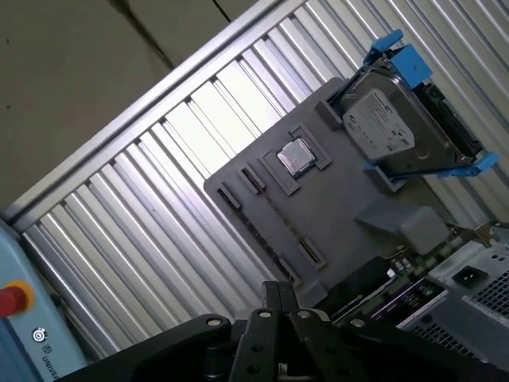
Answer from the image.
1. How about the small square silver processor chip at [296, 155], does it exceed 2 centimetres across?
Yep
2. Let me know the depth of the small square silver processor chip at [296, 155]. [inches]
14.0 inches
